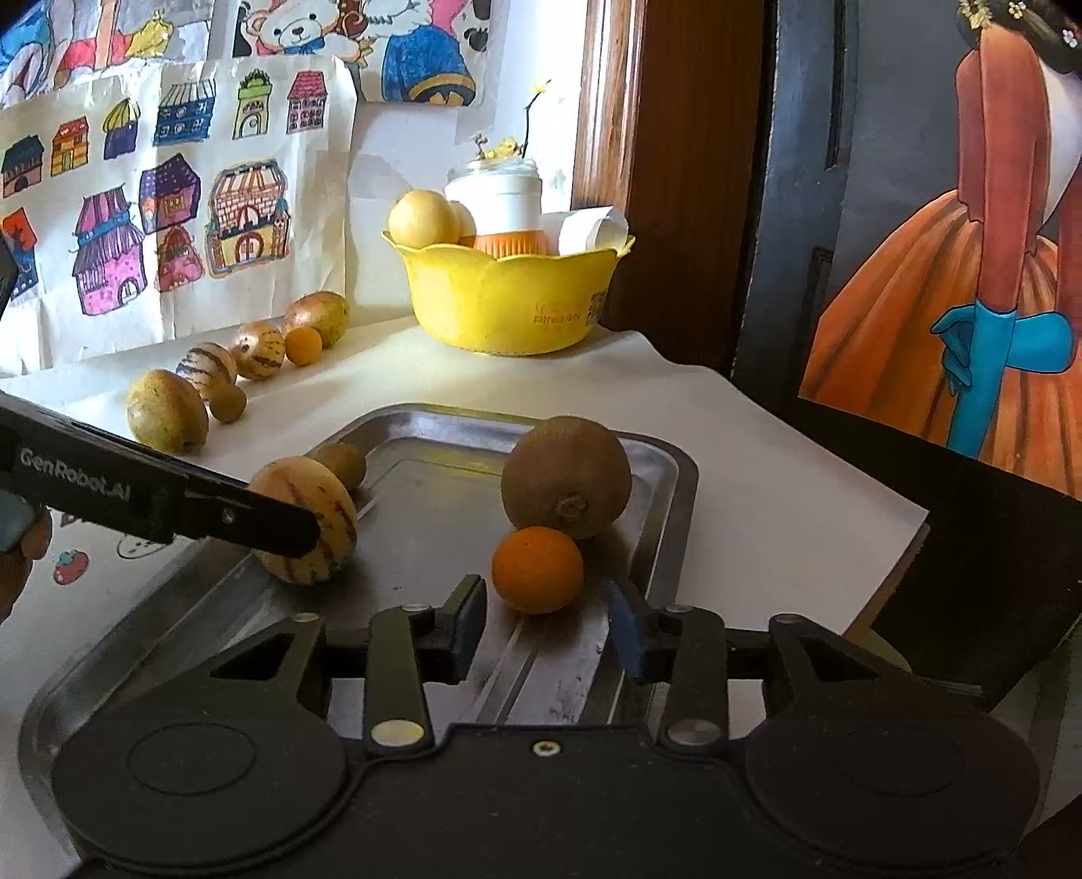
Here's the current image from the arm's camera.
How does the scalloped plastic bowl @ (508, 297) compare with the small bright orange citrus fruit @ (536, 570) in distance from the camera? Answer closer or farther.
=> Farther.
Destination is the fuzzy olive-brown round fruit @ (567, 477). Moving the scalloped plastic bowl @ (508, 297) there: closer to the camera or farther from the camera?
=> Closer.
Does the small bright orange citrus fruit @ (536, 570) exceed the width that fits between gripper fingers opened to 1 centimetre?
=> Yes.
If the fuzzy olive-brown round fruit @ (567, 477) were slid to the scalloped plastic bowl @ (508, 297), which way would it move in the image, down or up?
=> Up.
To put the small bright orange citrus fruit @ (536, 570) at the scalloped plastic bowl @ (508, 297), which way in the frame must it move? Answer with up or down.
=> Up.
